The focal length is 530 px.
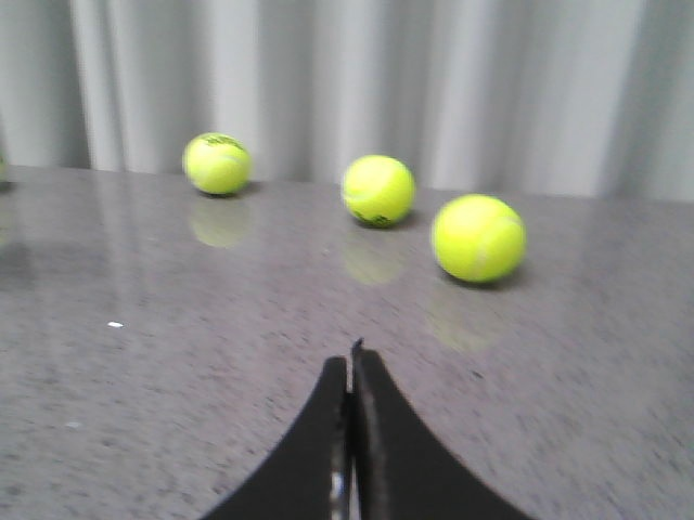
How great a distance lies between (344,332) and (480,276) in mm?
116

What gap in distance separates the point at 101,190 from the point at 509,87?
466 millimetres

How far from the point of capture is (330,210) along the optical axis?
0.553m

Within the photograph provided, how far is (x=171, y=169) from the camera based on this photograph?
683 millimetres

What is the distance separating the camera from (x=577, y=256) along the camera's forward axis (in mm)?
459

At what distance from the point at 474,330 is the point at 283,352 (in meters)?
0.124

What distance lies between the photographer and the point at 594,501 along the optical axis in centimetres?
22.8

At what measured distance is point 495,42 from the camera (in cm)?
56.0

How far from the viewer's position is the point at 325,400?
9.1 centimetres

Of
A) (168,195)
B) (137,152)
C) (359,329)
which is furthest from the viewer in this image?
(137,152)

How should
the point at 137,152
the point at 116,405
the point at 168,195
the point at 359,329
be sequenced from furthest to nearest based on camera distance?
the point at 137,152, the point at 168,195, the point at 359,329, the point at 116,405

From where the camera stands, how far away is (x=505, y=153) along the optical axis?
628 mm

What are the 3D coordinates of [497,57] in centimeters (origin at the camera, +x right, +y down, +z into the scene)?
(16.3, -20.1, 56.9)

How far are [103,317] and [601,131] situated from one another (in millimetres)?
523

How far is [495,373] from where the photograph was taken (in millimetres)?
308

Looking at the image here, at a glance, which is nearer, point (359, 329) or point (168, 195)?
point (359, 329)

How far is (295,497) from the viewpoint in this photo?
0.065m

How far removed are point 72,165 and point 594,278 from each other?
2.086ft

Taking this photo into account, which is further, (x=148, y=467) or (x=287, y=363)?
(x=287, y=363)

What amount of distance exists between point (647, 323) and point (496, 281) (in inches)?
4.08

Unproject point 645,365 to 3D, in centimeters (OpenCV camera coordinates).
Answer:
(17.9, 7.0, 31.9)

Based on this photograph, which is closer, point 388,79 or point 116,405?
point 116,405

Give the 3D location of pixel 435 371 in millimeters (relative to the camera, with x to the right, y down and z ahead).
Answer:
(53, 71, 309)
